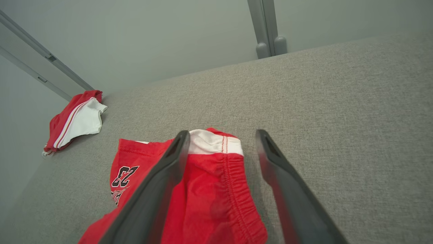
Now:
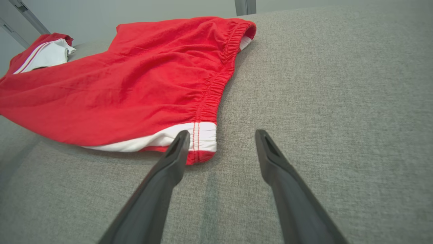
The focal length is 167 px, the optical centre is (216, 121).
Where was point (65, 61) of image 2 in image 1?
[100, 125]
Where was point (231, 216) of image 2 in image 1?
out of view
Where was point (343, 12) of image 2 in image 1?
[400, 62]
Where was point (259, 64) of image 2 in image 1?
[315, 155]
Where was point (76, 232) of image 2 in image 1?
out of view
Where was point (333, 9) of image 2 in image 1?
[386, 58]
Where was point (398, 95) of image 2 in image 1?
out of view
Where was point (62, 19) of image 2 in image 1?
[87, 64]
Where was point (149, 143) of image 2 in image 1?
out of view
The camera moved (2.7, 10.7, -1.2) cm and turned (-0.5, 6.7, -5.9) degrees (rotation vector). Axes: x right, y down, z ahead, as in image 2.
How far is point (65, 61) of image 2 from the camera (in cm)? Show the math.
Match in image 1: (100, 125)
Lens distortion: too large to triangulate
Depth ≈ 34.5 cm
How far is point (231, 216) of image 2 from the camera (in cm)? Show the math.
Match in image 1: out of view, so can't triangulate
Depth ≈ 11.4 cm
